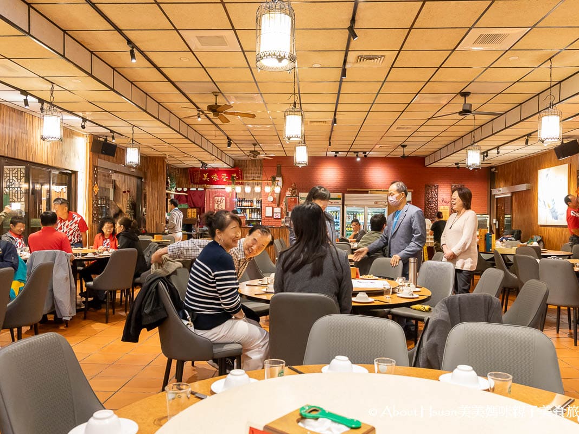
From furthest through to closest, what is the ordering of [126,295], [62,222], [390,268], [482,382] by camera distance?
[62,222]
[126,295]
[390,268]
[482,382]

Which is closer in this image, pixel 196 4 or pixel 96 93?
pixel 196 4

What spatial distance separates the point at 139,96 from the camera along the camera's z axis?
7762 mm

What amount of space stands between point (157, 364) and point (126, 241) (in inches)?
110

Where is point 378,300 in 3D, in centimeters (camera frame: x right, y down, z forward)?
(66, 62, 347)

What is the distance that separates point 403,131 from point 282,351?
28.9ft

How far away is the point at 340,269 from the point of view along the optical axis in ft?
9.96

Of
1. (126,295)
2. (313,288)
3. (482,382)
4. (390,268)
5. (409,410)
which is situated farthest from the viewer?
(126,295)

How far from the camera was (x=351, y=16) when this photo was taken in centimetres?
480

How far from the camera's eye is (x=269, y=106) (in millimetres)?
8587

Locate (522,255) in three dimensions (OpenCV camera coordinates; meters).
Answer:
(2.97, 0.49, 5.95)

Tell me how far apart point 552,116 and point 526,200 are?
7.78m

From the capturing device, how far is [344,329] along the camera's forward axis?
2.15 metres

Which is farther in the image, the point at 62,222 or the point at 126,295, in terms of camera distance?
the point at 62,222

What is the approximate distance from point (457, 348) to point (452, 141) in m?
11.0

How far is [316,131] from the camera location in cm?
1081

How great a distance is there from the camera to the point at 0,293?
360 centimetres

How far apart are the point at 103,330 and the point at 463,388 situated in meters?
5.27

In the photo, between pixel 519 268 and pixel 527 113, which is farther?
pixel 527 113

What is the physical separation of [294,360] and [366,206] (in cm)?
1186

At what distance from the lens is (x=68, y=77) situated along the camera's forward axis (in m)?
6.25

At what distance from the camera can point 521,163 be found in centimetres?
1339

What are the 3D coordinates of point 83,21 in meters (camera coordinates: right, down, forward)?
(-2.21, -2.10, 5.03)
